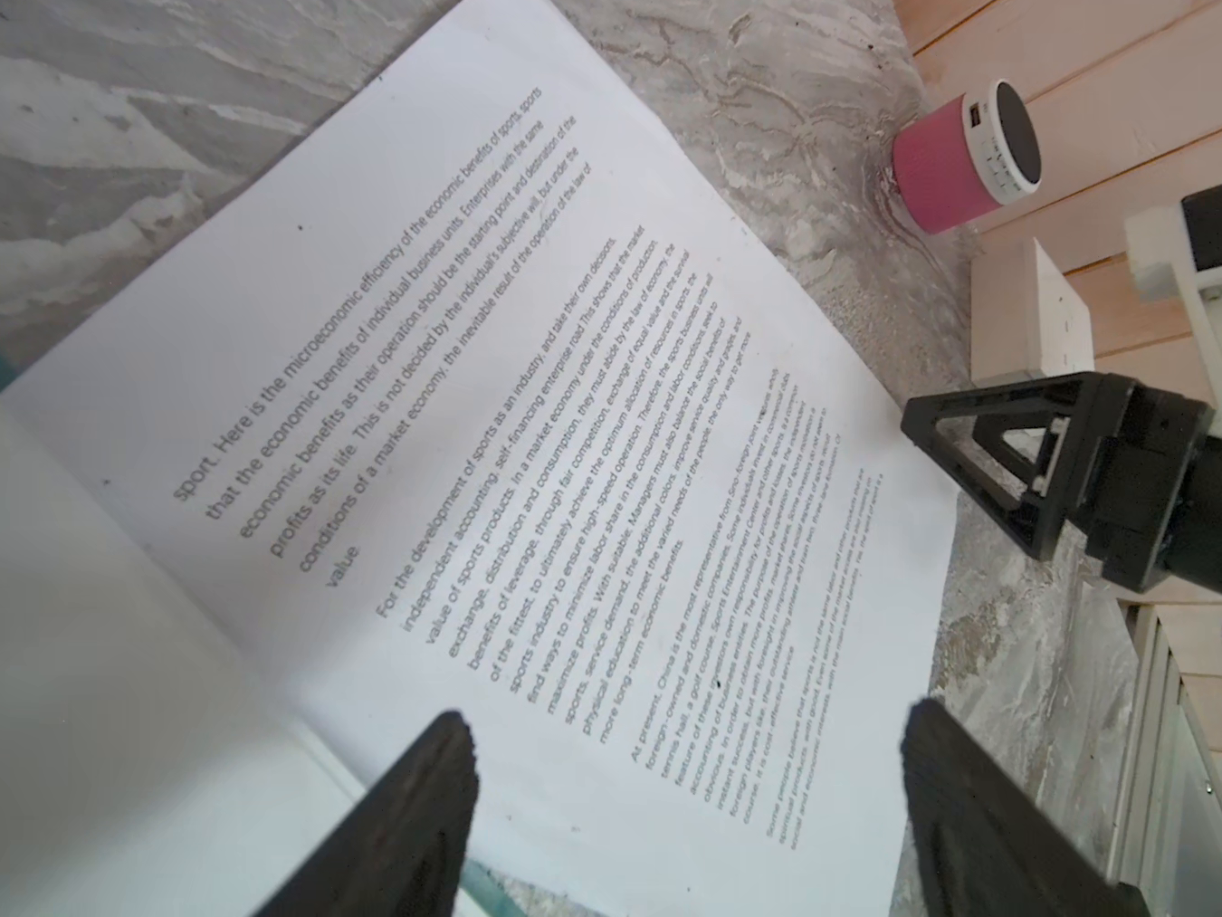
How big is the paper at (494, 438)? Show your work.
Physical size ≈ 30.0 cm
Opposite edges: (259, 181), (893, 875)
Apparent size = sqrt((893 - 259)^2 + (875 - 181)^2) = 940 px
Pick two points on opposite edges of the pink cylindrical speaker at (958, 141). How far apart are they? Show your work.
Physical size ≈ 5.9 cm
Opposite edges: (942, 105), (990, 210)
Apparent size = sqrt((990 - 942)^2 + (210 - 105)^2) = 115 px
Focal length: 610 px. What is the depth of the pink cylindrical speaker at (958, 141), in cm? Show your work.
Distance = focal length * physical size / apparent size = 610 * 5.9 / 115 = 31.3 cm
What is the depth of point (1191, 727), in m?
0.517
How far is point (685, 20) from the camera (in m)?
0.251
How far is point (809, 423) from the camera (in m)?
0.254
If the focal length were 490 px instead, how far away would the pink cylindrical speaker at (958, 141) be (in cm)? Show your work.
Distance = focal length * physical size / apparent size = 490 * 5.9 / 115 = 25.1 cm
